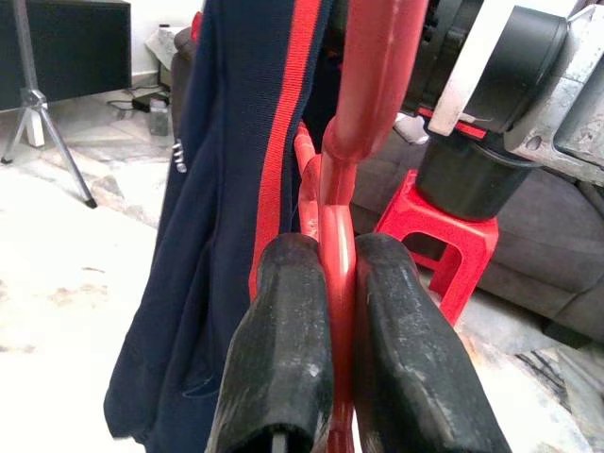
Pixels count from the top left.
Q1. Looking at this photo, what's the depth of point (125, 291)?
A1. About 971 mm

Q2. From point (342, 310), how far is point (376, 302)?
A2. About 11 mm

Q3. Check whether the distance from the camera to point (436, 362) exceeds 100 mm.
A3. Nope

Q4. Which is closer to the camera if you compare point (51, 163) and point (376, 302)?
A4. Point (376, 302)

